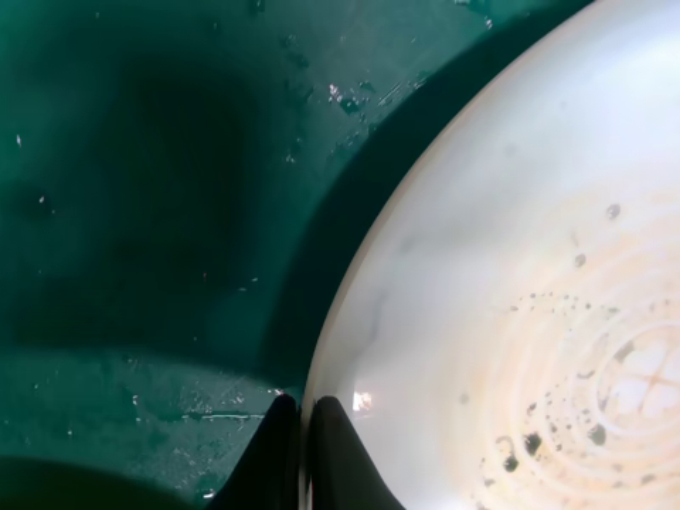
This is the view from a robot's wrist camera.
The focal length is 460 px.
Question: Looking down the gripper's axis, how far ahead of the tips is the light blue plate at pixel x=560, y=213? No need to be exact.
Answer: The along-axis distance from the fingertips to the light blue plate at pixel x=560, y=213 works out to 3 cm.

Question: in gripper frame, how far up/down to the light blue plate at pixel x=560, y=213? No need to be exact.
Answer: For the arm to point straight at the light blue plate at pixel x=560, y=213, its up/down shift in the gripper's own frame is 3 cm up.

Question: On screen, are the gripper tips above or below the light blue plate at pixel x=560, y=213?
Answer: The gripper tips appear below the light blue plate at pixel x=560, y=213 in the image.

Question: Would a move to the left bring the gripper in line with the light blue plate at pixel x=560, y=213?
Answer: no

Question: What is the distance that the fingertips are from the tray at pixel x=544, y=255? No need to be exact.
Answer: The straight-line distance between the gripper tips and the tray at pixel x=544, y=255 is 7 cm.

